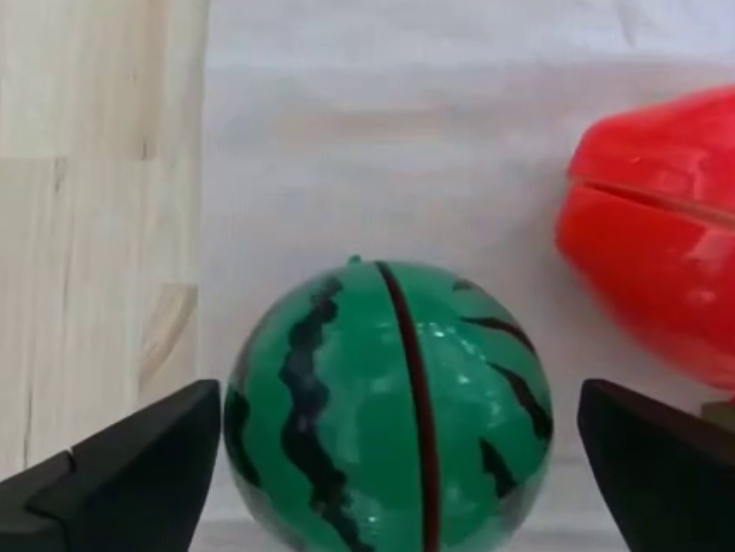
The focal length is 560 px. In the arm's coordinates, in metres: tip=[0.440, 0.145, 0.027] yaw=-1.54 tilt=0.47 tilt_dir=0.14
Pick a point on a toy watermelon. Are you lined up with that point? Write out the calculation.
Toy watermelon: at (390, 420)
Spot straight below the gripper: (410, 401)
Error right in the image: about -0.004 m
Error up in the image: about -0.002 m
Image right, in the arm's axes = (cos(yaw), sin(yaw)) = (cos(-1.54), sin(-1.54)) = (0.031, -1.000)
Image up, in the arm's axes = (-sin(yaw), cos(yaw)) = (1.000, 0.031)
Move = error right * image right + error up * image up = -0.004 * (0.031, -1.000) + (-0.002) * (1.000, 0.031) = (-0.002, 0.004) m
Goal = tip + move = (0.440, 0.145) + (-0.002, 0.004) = (0.438, 0.149) m
Distance to move = sqrt((-0.002)^2 + 0.004^2) = 0.004 m
Lined up (within 0.02 m)? 0.004 < 0.02, so yes
